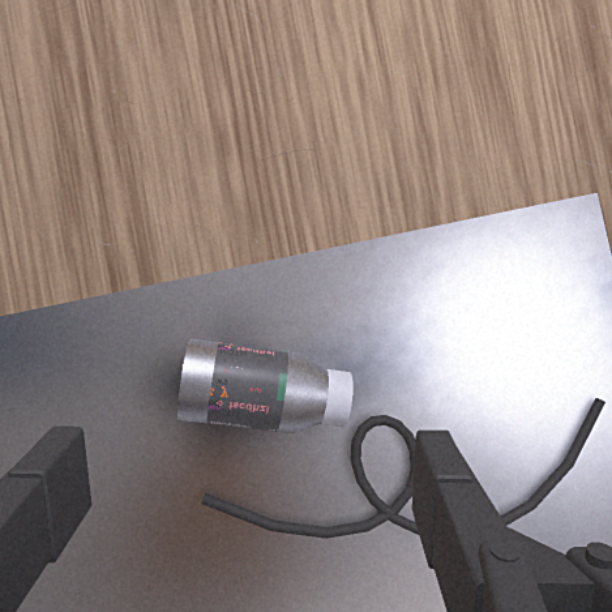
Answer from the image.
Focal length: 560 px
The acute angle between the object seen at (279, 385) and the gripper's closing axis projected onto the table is 8°.
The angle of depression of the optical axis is 82°.
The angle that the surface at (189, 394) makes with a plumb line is 75°.
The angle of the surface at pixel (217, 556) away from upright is 90°.
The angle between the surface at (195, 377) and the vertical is 82°.
